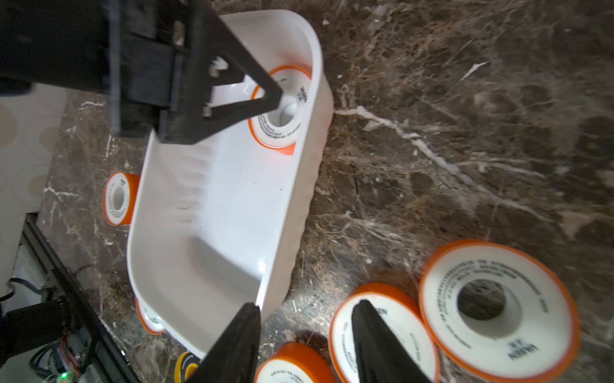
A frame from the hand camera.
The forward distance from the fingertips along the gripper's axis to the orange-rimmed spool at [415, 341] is 0.02 m.
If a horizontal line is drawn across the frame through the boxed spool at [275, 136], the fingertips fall below it.
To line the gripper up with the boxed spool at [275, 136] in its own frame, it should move 0.03 m to the left and 0.04 m up.
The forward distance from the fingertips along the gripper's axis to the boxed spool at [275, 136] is 0.13 m.
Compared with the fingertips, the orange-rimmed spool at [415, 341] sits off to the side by 0.07 m to the right.
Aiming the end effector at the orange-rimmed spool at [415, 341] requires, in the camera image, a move down.
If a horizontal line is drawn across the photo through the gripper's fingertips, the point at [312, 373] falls below it.
